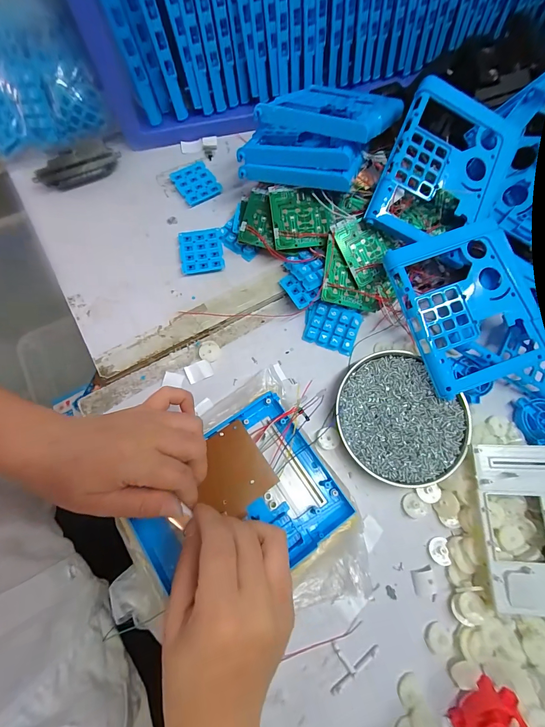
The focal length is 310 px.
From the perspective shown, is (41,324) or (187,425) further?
(41,324)

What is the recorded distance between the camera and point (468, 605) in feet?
0.927

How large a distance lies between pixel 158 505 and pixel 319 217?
0.332 metres

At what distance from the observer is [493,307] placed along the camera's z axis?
1.071ft

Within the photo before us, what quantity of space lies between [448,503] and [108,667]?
34.3cm

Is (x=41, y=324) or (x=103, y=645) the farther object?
(x=41, y=324)

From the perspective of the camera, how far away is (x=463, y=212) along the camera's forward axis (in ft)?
1.164

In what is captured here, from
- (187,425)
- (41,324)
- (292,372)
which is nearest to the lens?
(187,425)

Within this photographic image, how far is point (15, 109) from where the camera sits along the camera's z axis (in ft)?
1.255

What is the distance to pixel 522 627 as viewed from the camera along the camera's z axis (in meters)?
0.286

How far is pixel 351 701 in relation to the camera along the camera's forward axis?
265mm

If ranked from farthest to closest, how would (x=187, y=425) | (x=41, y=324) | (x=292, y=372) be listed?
(x=41, y=324)
(x=292, y=372)
(x=187, y=425)

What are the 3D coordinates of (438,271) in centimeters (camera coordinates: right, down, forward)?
(20.2, -11.1, 38.0)

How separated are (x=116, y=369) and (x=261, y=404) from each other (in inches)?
6.31

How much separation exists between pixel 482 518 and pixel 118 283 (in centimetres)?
46.2

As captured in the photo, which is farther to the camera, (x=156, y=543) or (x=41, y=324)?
(x=41, y=324)

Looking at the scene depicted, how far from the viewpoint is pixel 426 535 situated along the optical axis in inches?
12.21

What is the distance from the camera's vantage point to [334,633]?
11.06 inches

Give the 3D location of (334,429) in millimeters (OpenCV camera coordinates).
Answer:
(66, 70, 333)

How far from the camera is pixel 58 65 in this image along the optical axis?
357 millimetres

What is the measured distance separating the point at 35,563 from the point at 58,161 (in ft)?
1.443

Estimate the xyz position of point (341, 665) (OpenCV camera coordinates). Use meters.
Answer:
(0.060, 0.264, 0.274)

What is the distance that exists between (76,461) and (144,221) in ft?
1.028
